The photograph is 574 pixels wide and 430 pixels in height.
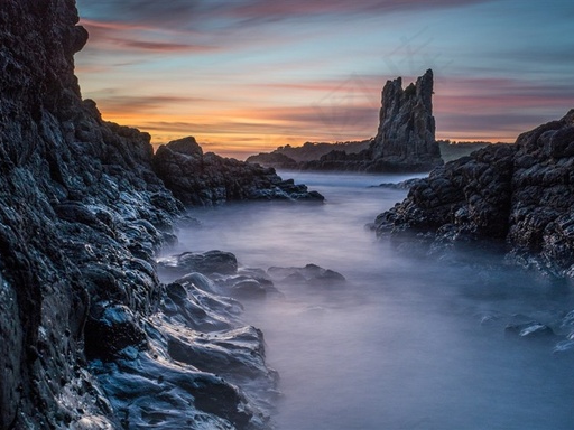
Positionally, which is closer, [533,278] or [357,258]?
[533,278]

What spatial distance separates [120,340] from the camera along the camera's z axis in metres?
6.82

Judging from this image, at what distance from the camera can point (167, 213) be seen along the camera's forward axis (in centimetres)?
3156

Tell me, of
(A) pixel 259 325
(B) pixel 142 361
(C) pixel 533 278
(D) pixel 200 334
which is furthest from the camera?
(C) pixel 533 278

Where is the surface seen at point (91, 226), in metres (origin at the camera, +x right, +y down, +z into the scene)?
(-3.34, 0.20, 10.21)

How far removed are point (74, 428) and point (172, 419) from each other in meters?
1.58

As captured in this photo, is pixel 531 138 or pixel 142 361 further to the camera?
pixel 531 138

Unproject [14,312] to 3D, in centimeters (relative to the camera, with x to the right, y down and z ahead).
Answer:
(-186, 67, 409)

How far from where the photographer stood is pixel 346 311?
1499 centimetres

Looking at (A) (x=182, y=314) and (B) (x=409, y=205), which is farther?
(B) (x=409, y=205)

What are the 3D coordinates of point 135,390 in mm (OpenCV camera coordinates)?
(-1610, 1865, 6307)

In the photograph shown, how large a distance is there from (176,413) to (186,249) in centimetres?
1864

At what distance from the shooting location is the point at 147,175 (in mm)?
36833

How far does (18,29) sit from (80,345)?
381cm

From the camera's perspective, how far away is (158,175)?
1646 inches

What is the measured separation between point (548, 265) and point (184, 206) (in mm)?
25001

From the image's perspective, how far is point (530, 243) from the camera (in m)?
18.8

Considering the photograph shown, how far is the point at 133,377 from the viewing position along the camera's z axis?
6.47 metres

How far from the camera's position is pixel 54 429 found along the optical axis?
4300mm

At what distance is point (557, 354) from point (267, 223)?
85.5 ft

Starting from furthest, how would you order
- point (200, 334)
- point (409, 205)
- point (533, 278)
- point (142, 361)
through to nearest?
point (409, 205) > point (533, 278) > point (200, 334) > point (142, 361)

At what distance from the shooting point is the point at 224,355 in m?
9.24

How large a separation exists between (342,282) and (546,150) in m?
8.79
